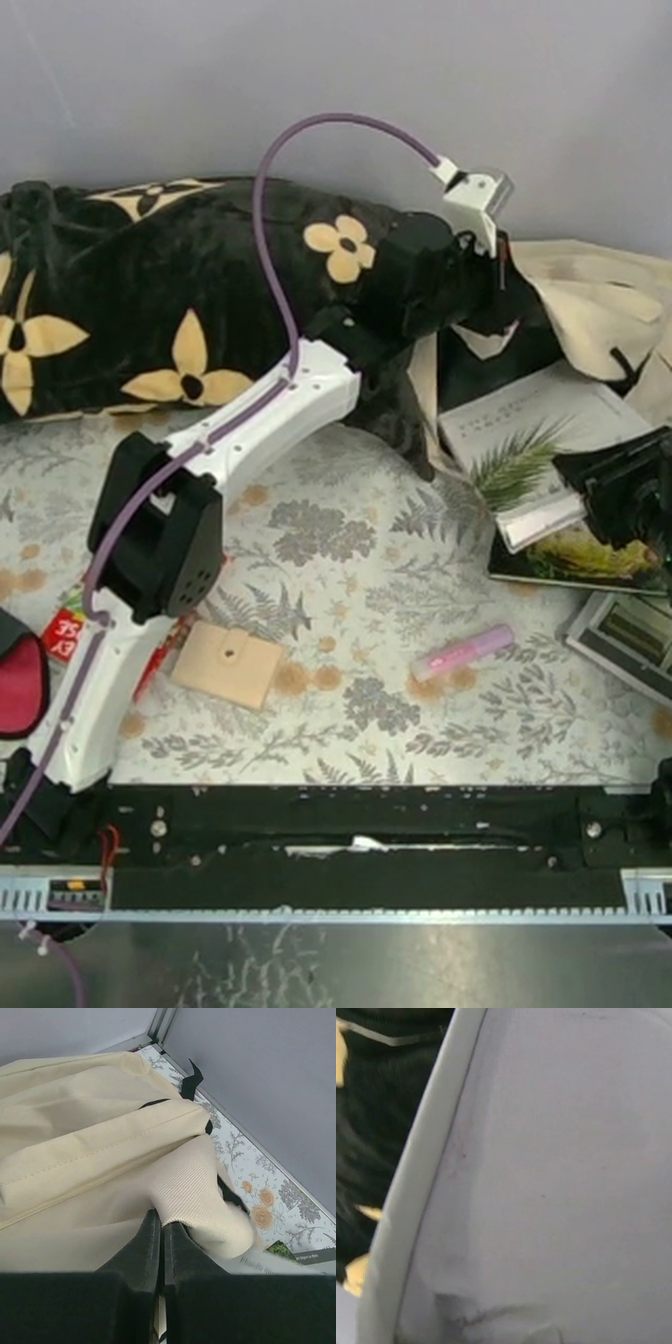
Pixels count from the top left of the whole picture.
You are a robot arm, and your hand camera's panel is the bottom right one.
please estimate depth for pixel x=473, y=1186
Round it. Around 3 in
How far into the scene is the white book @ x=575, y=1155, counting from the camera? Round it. Around 3 in
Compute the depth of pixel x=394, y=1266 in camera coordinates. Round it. Around 3 in
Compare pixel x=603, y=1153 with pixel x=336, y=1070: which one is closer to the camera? Pixel x=603, y=1153
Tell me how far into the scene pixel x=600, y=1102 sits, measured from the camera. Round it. Around 4 in
